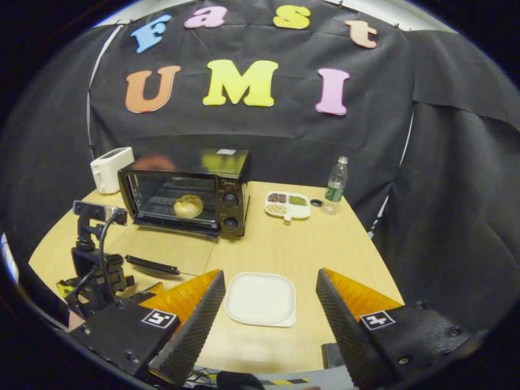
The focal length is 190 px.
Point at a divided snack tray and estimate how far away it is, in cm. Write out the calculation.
Pixel: (278, 207)
Edge pixels: (264, 203), (310, 210)
Size in pixels = sqrt((310 - 264)**2 + (210 - 203)**2) = 47 px
Physical size ~ 15.8 cm
Distance = focal length * physical size / size in pixels = 190 * 15.8 / 47 = 63.9 cm
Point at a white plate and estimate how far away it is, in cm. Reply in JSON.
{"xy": [260, 299], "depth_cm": 33.0}
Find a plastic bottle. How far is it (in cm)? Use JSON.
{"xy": [338, 175], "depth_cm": 58.3}
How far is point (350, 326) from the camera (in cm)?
6.6
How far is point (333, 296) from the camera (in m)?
0.100
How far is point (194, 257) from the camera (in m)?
0.421
